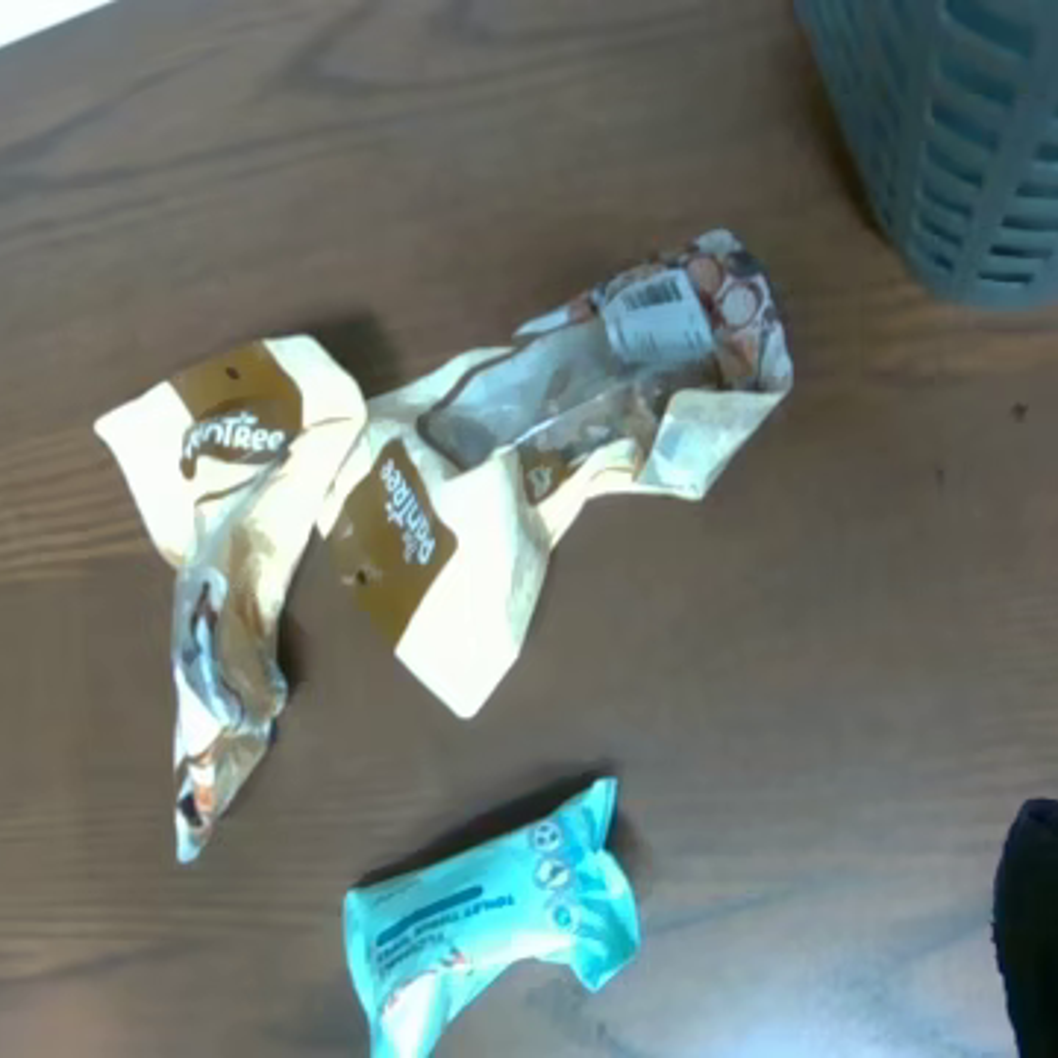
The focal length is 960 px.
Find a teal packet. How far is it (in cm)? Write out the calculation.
Location: (518, 900)
Opposite edges: (352, 979), (624, 875)
Size in the image = sqrt((624 - 352)^2 + (979 - 875)^2) = 291 px
Physical size ≈ 11.2 cm
Distance = focal length * physical size / size in the image = 960 * 11.2 / 291 = 36.9 cm
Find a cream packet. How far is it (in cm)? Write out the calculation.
Location: (615, 407)
Opposite edges: (366, 610), (746, 250)
Size in the image = sqrt((746 - 366)^2 + (610 - 250)^2) = 523 px
Physical size ≈ 22.2 cm
Distance = focal length * physical size / size in the image = 960 * 22.2 / 523 = 40.7 cm
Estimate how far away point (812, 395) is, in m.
0.393
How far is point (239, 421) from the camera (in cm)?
43.2
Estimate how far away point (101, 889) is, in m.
0.445
